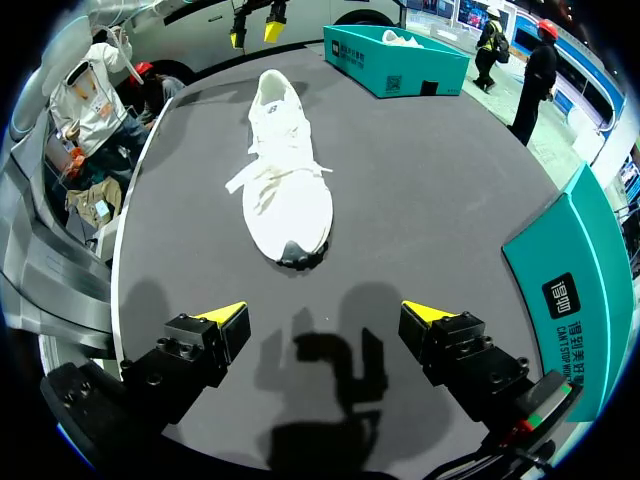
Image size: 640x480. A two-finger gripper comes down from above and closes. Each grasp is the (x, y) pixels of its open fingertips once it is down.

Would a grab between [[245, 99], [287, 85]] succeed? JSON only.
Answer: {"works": false, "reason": "slips"}

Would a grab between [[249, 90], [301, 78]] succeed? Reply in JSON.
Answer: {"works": false, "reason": "slips"}

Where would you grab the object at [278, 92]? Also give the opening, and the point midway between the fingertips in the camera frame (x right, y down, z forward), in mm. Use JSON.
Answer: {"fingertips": [[251, 155], [317, 140]], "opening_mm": 84, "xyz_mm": [-50, -103, 246]}

